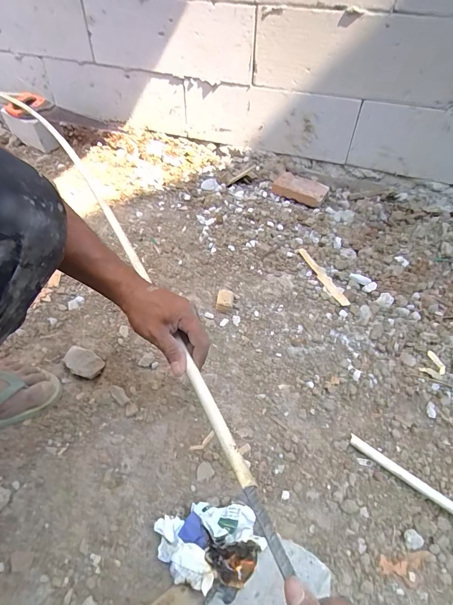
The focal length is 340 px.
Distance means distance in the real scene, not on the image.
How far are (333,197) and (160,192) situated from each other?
22.86 inches

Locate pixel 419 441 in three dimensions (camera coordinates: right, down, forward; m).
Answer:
(0.326, 0.234, 0.581)

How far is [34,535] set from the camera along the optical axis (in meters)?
0.455

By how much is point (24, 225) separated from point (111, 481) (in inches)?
15.69

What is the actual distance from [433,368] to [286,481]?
1.225 feet

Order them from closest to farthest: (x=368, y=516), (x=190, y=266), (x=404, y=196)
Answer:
(x=368, y=516), (x=190, y=266), (x=404, y=196)

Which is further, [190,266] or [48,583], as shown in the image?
[190,266]

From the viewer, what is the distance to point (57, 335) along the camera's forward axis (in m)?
0.704

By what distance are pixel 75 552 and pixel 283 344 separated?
46.7 cm

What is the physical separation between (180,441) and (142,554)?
0.156 m

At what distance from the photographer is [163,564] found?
0.447 m

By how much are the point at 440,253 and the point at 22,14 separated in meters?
1.771

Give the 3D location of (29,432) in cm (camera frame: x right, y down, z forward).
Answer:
(-31.4, 20.7, 54.4)

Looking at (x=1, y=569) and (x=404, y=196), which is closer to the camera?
(x=1, y=569)

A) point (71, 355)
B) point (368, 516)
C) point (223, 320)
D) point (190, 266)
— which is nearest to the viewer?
point (368, 516)

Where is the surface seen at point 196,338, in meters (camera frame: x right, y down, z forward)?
(-0.038, 0.045, 0.427)

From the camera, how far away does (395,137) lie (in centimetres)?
105.4

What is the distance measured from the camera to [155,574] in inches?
17.37

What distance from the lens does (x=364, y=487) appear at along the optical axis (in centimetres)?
53.0

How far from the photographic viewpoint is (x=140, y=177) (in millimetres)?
1187

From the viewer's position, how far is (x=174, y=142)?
138.1 centimetres

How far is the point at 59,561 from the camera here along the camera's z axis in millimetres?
440
